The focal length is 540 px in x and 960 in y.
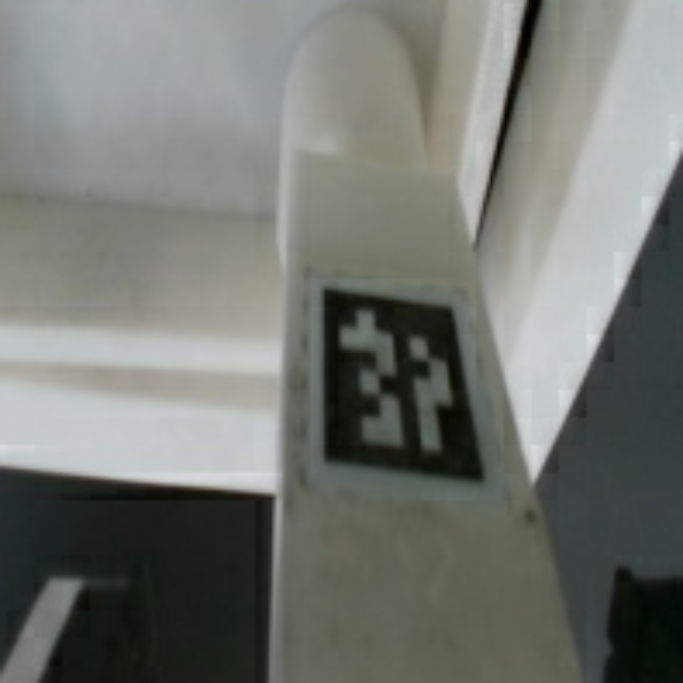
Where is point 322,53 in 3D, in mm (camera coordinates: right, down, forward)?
(-4, -36, 119)

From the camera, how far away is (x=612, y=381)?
0.186 meters

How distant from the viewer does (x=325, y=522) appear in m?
0.062

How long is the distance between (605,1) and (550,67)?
1.8 cm

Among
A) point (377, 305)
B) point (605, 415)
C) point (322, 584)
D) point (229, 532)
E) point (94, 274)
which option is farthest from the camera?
point (229, 532)

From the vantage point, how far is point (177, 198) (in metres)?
0.143

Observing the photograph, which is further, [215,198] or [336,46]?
[215,198]

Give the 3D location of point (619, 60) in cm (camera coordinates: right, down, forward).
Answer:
(5.1, -2.9, 10.0)

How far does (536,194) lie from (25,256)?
12.1 cm

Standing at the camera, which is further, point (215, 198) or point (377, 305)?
point (215, 198)

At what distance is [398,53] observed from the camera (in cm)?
12.2

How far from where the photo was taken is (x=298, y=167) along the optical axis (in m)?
0.095

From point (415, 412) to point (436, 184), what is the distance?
3.5 centimetres

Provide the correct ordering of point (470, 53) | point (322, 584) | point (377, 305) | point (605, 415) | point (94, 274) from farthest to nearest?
point (605, 415) > point (94, 274) > point (470, 53) > point (377, 305) > point (322, 584)

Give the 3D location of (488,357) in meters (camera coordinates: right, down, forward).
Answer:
(0.021, 0.001, 0.078)

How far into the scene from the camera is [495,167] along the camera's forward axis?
0.144m

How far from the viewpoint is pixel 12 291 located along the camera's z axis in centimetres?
13.0

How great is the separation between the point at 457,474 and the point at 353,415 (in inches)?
0.53

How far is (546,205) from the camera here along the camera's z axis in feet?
0.382

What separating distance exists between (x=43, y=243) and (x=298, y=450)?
0.101m

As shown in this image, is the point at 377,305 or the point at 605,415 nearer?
the point at 377,305

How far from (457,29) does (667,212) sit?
0.261 ft

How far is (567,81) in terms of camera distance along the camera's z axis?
0.109 m
